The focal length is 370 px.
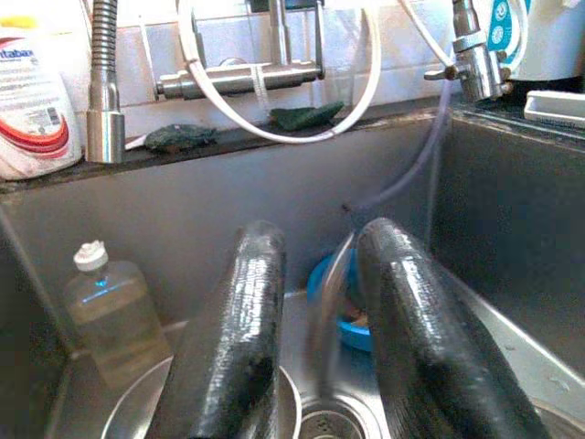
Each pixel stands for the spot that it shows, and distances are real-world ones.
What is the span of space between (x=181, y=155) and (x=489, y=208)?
0.350 metres

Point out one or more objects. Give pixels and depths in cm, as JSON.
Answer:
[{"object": "bottle", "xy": [110, 311], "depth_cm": 35.4}]

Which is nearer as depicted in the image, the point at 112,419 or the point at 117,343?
the point at 112,419

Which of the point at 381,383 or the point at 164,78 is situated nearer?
the point at 381,383

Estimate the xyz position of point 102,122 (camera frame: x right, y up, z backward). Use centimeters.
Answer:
(-11.9, 6.0, -22.5)

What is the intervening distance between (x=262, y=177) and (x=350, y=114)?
0.131 m

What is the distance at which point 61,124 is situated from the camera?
36.2 centimetres

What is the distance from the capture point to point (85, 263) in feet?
1.114

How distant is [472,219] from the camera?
43.9 cm

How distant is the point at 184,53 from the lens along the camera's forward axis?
0.355 metres

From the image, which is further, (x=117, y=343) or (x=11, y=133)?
(x=117, y=343)

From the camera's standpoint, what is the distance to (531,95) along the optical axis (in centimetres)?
37.1

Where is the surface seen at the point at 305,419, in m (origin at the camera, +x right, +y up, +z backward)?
(0.012, -0.193, -0.346)

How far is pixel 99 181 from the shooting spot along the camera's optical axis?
366 mm

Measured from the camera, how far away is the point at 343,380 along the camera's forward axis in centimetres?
37.9

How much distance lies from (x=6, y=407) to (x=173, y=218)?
8.46 inches

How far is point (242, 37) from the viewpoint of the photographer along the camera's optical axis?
411mm

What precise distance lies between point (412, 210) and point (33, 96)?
456 mm
